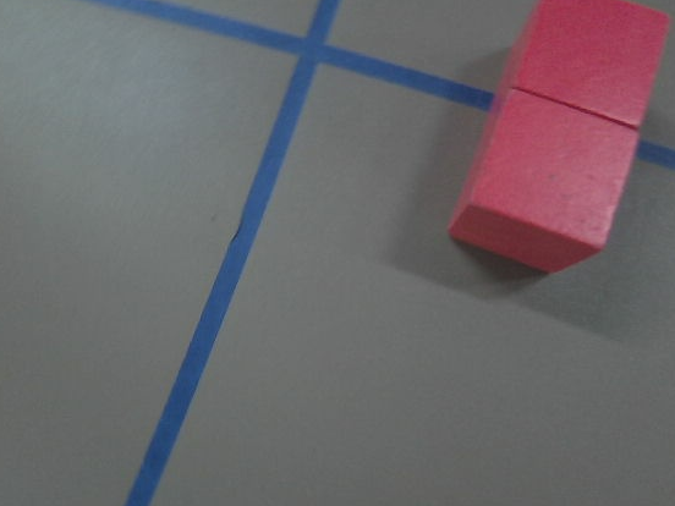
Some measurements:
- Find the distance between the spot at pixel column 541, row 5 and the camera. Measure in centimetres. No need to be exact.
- 23 centimetres
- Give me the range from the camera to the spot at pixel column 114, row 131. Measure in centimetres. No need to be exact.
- 26 centimetres
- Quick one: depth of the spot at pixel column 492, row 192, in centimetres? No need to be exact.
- 21 centimetres
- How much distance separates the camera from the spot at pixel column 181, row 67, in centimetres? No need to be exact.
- 27 centimetres
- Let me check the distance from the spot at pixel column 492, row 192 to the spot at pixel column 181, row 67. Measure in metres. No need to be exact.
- 0.16 metres
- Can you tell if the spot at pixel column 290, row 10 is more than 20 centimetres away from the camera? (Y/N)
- Y
